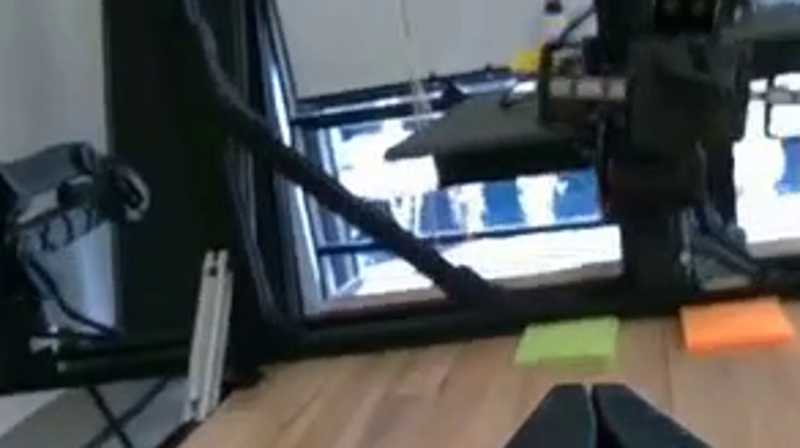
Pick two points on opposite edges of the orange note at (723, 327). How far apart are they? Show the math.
True span ~ 8.3 cm
Edges: (679, 331), (791, 321)
Apparent span = sqrt((791 - 679)**2 + (331 - 321)**2) = 112 px
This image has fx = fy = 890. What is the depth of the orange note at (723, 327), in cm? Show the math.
Distance from the camera = focal length * true span / apparent span = 890 * 8.3 / 112 = 66.0 cm
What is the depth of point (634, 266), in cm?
73.5
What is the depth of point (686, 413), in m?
0.56
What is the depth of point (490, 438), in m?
0.57
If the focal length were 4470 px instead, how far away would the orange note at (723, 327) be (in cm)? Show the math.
Distance from the camera = focal length * true span / apparent span = 4470 * 8.3 / 112 = 331.3 cm
